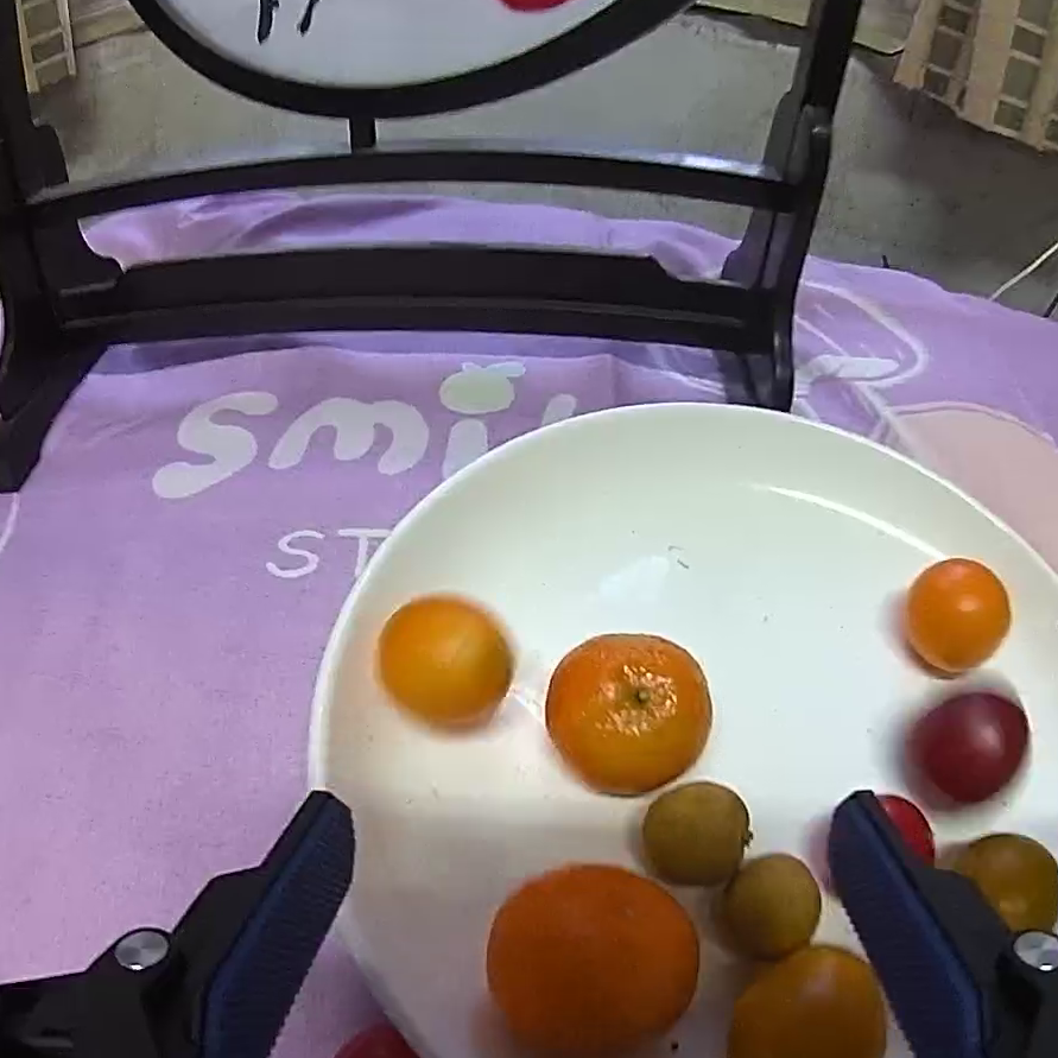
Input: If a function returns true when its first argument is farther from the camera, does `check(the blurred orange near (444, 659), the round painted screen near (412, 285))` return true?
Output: no
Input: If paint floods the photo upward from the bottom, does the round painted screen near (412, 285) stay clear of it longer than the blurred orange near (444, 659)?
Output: yes
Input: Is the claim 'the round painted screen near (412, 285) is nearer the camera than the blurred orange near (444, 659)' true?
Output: no
